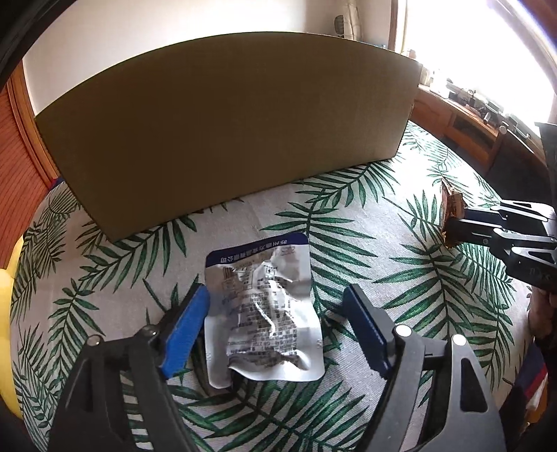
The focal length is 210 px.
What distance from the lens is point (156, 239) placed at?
14.2 cm

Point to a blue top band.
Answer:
(259, 249)

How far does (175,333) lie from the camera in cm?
7.0

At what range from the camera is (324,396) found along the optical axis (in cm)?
8.3

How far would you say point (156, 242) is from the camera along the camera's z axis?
14.0cm

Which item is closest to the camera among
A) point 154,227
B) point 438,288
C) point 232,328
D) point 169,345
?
point 169,345

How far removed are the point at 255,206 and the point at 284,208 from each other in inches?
0.88

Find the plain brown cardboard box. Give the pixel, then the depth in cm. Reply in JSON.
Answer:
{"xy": [226, 122], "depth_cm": 11.1}

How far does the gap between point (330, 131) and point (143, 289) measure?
0.176 m

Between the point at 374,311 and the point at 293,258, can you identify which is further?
the point at 293,258

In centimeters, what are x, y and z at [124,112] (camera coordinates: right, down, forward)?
(-7.8, -6.1, 7.6)

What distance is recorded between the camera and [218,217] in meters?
0.154

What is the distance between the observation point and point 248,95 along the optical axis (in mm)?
102

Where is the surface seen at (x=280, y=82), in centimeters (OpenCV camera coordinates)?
(0.2, -8.6, 10.3)

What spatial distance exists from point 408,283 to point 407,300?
0.013 m

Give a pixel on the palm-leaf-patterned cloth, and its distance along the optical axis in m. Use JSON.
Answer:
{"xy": [366, 243], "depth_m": 0.141}

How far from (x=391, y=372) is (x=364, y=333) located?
2.8cm

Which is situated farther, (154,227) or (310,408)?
(154,227)

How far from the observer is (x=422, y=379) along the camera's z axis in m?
0.081

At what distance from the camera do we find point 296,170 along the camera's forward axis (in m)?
0.169
